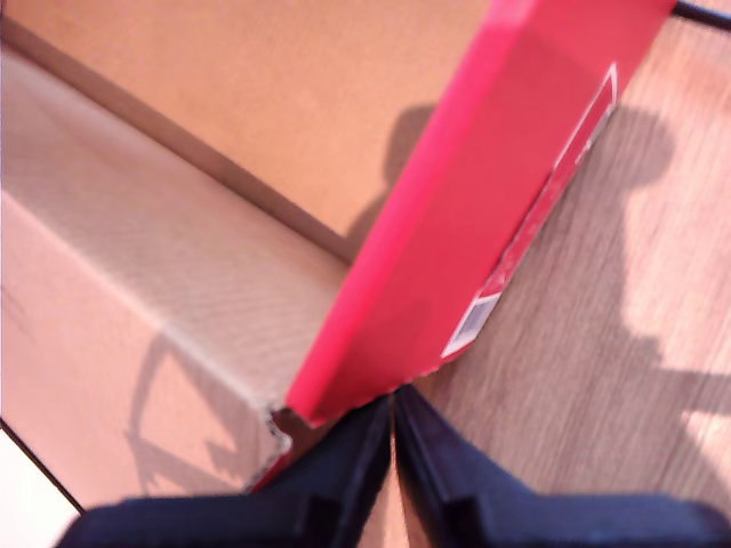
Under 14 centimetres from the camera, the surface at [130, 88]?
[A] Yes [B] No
[B] No
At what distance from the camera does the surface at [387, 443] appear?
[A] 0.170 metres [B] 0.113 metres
[B] 0.113 metres
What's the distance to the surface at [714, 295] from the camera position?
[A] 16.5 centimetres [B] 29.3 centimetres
[A] 16.5 centimetres
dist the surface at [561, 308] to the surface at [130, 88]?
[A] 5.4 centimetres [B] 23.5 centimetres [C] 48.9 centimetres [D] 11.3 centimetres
[B] 23.5 centimetres
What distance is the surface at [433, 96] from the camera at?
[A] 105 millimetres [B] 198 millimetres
[B] 198 millimetres
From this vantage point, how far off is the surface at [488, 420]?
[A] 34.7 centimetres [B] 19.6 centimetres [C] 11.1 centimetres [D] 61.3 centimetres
[B] 19.6 centimetres
